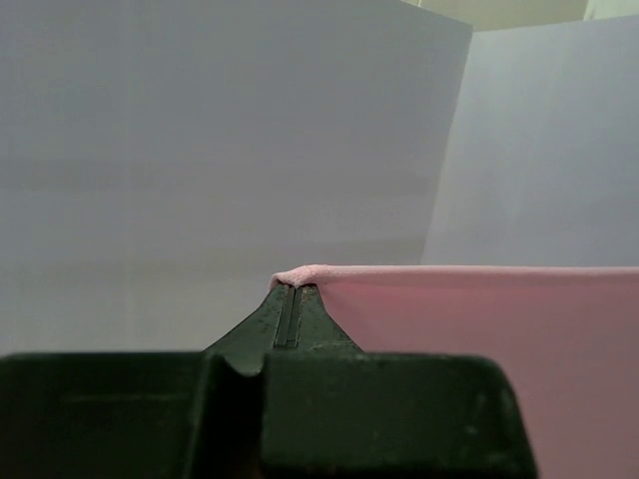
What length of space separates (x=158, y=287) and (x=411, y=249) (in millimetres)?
716

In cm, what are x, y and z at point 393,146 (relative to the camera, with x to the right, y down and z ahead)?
(21.0, -24.9, 100.4)

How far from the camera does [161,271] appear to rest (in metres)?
0.813

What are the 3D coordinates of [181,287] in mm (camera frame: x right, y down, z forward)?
(-283, 97, 848)

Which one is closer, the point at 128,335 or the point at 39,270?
the point at 39,270

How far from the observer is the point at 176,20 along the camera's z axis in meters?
0.675

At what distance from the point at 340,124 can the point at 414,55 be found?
25.6 cm

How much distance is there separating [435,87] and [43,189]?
903 millimetres

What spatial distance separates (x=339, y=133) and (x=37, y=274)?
2.221ft

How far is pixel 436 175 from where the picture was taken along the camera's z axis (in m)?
1.117

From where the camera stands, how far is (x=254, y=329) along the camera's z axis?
93mm

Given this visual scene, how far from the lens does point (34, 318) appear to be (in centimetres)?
72.2

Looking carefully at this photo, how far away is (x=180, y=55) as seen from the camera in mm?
696

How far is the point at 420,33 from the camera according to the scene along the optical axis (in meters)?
0.928

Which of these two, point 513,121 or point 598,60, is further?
point 513,121

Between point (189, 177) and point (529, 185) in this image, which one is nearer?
point (189, 177)

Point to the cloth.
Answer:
[479, 339]

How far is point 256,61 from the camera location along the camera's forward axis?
30.13 inches
